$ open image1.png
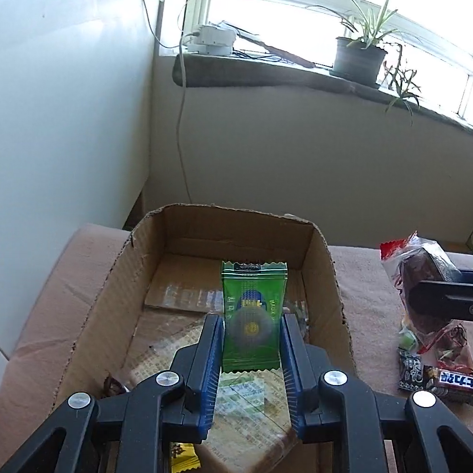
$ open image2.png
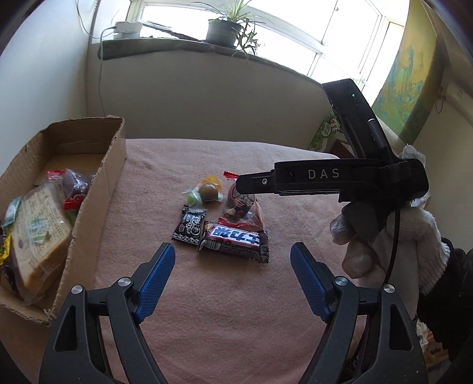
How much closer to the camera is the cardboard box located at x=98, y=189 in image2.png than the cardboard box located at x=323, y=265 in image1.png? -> 4.7 inches
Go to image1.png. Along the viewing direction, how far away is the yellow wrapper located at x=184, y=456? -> 4.7 inches
